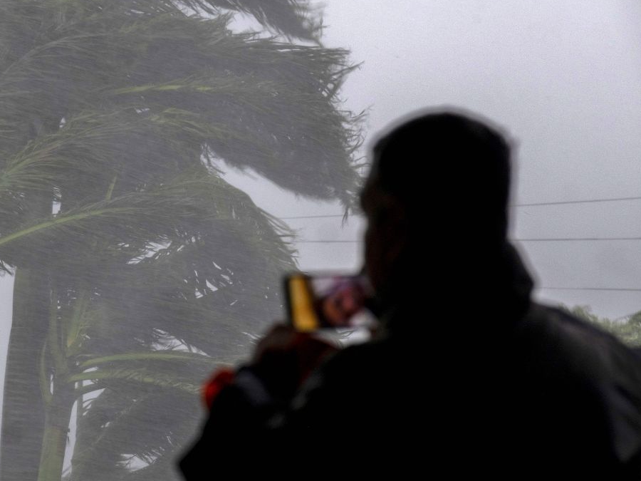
[request] How long would the smartphone be if I held it up to a ruler, in m? Answer in JSON.
[reply] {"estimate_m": 0.14}
[request] What's the grasp width for the smartphone, in m? Answer in JSON.
[reply] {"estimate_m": 0.08}
[request] For this image, determine the depth of the smartphone. (Unit: m) Answer in JSON.
[reply] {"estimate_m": 1.61}
